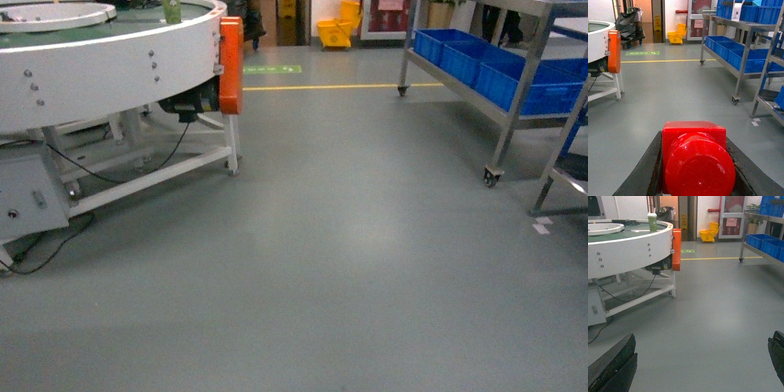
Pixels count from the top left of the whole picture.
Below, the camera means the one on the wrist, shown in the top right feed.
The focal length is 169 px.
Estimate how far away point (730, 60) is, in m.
2.148
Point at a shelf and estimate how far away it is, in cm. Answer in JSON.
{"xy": [739, 68], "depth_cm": 194.5}
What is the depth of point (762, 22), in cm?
185.1
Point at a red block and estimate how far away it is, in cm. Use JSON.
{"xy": [699, 167], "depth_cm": 6.4}
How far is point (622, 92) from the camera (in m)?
2.286
